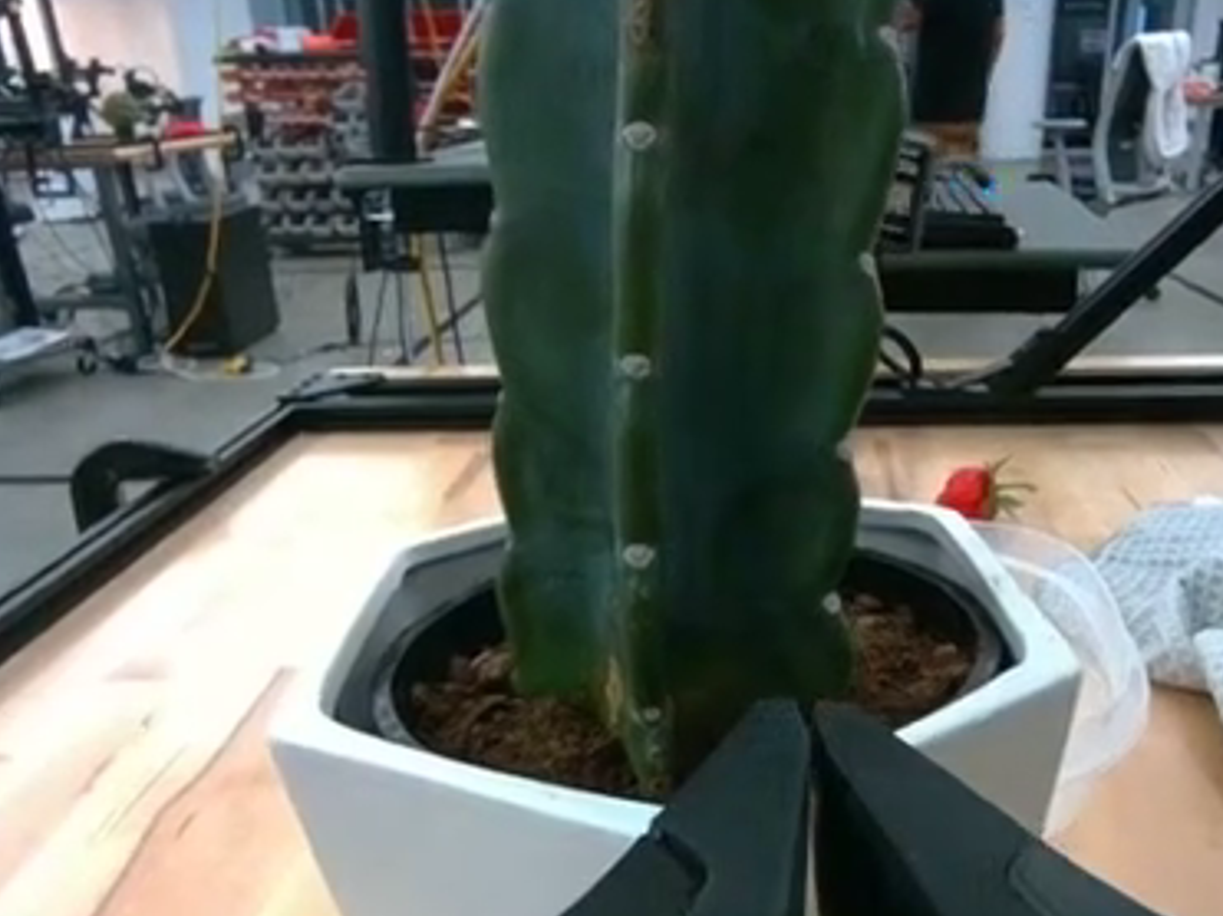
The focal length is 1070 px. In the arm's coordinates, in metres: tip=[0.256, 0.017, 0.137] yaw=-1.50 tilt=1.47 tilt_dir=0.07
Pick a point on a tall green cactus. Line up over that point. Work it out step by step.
Tall green cactus: at (684, 324)
Going straight down, the gripper lands: below the picture
Offset right in the picture ≈ -0.012 m
Offset up in the picture ≈ 0.066 m
Picture right, in the arm's axes = (cos(yaw), sin(yaw)) = (cos(-1.50), sin(-1.50)) = (0.071, -0.997)
Picture up, in the arm's axes = (-sin(yaw), cos(yaw)) = (0.997, 0.071)
Move = offset right · picture right + offset up · picture up = -0.012 · (0.071, -0.997) + 0.066 · (0.997, 0.071) = (0.065, 0.017) m
Target = tip + move = (0.256, 0.017) + (0.065, 0.017) = (0.321, 0.034) m
Length of the move = √(0.065² + 0.017²) = 0.067 m
Lined up before the move (within 0.02 m)? 0.067 ≥ 0.02, so no
